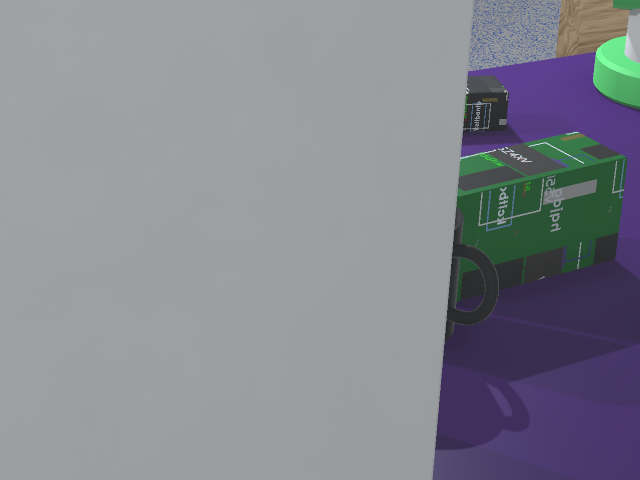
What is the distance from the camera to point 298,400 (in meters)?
1.12

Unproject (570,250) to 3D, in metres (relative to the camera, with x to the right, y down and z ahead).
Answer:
(0.193, 0.008, 1.619)

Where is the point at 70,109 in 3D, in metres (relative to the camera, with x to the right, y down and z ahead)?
(-0.117, -0.061, 0.986)

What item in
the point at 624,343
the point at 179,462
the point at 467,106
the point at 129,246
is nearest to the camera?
the point at 129,246

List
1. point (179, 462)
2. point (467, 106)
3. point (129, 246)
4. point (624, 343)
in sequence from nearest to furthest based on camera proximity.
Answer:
1. point (129, 246)
2. point (179, 462)
3. point (624, 343)
4. point (467, 106)

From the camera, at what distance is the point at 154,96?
39.54 inches

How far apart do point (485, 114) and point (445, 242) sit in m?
0.77

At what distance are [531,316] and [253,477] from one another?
474mm

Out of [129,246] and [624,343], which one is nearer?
[129,246]

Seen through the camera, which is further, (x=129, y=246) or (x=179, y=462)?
(x=179, y=462)

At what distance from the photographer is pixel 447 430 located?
4.582 feet

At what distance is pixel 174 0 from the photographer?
38.92 inches

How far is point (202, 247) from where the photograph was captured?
105.2 cm

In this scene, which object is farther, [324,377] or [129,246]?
[324,377]

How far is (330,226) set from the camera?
42.70 inches

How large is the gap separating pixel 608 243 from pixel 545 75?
0.41 m

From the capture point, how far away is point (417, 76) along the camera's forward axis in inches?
42.22

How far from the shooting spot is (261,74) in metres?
1.03

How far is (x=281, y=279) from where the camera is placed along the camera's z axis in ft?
3.55

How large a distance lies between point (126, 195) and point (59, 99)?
64mm

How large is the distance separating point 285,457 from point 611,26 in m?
2.57

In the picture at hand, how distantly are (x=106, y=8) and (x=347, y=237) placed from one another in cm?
19.5

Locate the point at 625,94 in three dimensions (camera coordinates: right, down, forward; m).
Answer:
(0.283, -0.135, 1.953)
